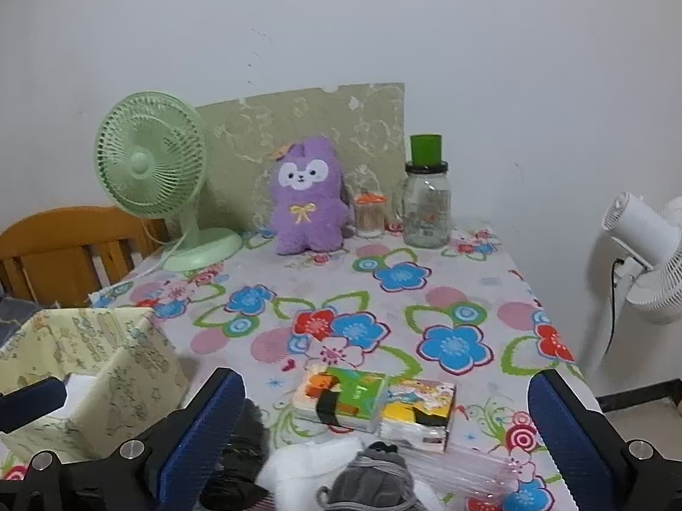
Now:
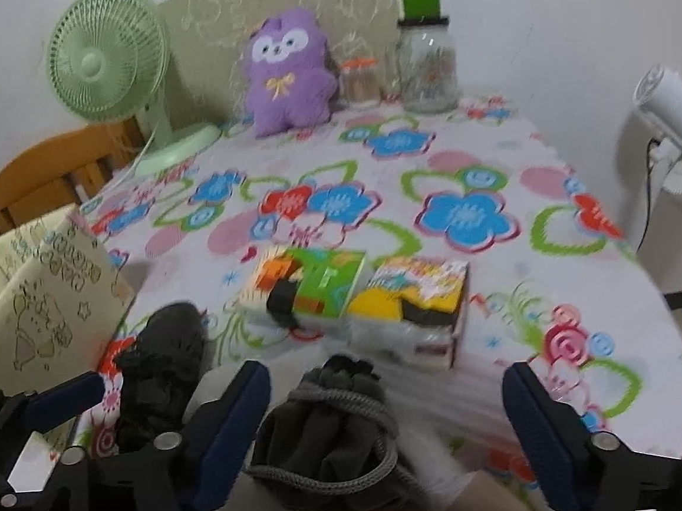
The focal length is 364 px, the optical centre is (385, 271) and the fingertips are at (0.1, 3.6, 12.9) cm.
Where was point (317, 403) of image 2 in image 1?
[369, 467]
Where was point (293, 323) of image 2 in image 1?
[334, 421]
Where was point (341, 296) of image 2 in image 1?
[370, 405]
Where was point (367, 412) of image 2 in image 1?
[397, 472]
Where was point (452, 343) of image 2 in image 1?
[445, 436]
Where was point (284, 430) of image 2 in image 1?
[351, 482]
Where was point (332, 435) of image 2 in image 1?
[379, 484]
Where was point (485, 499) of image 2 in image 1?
out of view
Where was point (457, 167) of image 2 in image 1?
[448, 303]
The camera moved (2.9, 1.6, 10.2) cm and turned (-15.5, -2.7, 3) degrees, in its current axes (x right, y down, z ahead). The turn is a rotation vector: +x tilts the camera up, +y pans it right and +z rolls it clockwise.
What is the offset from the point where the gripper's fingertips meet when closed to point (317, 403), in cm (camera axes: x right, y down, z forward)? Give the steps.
Same point in image 1: (369, 467)
Lens distortion: large, but it mostly cancels out here
Corrected for the turn = (369, 467) rotated by (15.5, 2.7, -3) degrees = (394, 354)
Parallax in x = 394 - 317 = 77 px
Pixels from centre = 394 - 385 = 9 px
Depth = (focal length * move right - pixels from centre * move ahead) / parallax = (364 * 2.9 - 9 * 10.2) / 77 = (1055.6 - 91.8) / 77 = 963.8 / 77 = 12.5 cm
Right of the camera ≈ -2.5 cm
Down from the camera ≈ 4.9 cm
From the fingertips = (right, down, depth) - fingertips = (-2.5, 4.9, 12.5) - (0.1, 3.6, 12.9) = (-2.6, 1.3, -0.4) cm
Would the fingertips close on that exact spot? maybe
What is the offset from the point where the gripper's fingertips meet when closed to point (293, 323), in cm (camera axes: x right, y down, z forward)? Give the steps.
Same point in image 1: (334, 421)
Lens distortion: small
Corrected for the turn = (334, 421) rotated by (15.5, 2.7, -3) degrees = (359, 316)
Parallax in x = 359 - 293 = 66 px
Pixels from centre = 359 - 385 = -26 px
Depth = (focal length * move right - pixels from centre * move ahead) / parallax = (364 * 2.9 - (-26) * 10.2) / 66 = (1055.6 - (-265.2)) / 66 = 1320.8 / 66 = 20.0 cm
Right of the camera ≈ -5.2 cm
Down from the camera ≈ 2.9 cm
From the fingertips = (right, down, depth) - fingertips = (-5.2, 2.9, 20.0) - (0.1, 3.6, 12.9) = (-5.3, -0.7, 7.1) cm
Would the fingertips close on that exact spot? no
